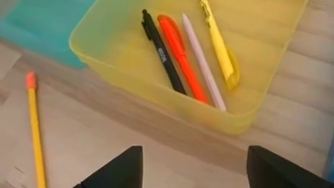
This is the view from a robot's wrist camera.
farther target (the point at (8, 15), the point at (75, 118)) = point at (8, 15)
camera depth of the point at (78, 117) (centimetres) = 32.5
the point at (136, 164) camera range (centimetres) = 8.7
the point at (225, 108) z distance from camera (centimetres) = 29.1
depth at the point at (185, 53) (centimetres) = 32.5
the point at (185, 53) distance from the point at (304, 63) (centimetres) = 12.2
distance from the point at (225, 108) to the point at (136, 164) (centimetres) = 21.5
